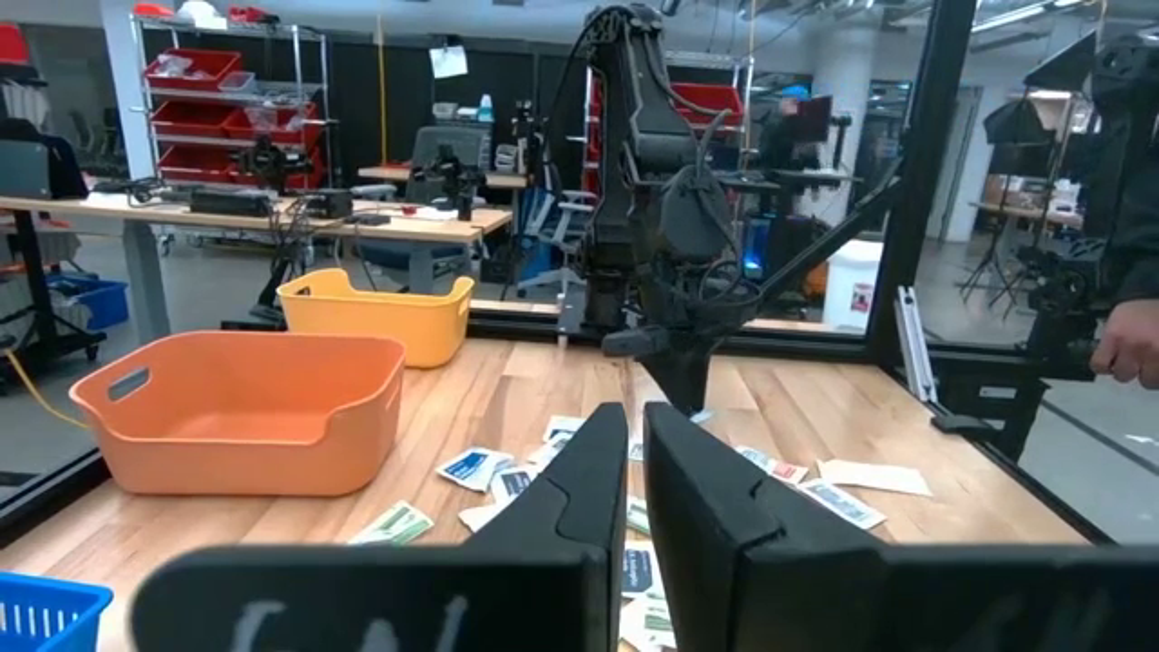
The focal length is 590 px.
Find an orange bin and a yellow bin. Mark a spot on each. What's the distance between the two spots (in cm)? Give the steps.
Orange bin: pixel (230, 413), depth ≈ 50.9 cm
Yellow bin: pixel (332, 308), depth ≈ 62.6 cm
Gap in the image plane ≈ 10.4 cm
Depth gap = 62.6 − 50.9 = 11.7 cm
Distance = √(gap in the image plane² + depth gap²) = √(10.4² + 11.7²) = 15.7 cm
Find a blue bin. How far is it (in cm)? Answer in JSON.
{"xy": [55, 607], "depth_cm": 25.3}
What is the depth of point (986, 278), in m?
4.47
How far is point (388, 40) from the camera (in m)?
4.48
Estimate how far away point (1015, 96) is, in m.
4.48
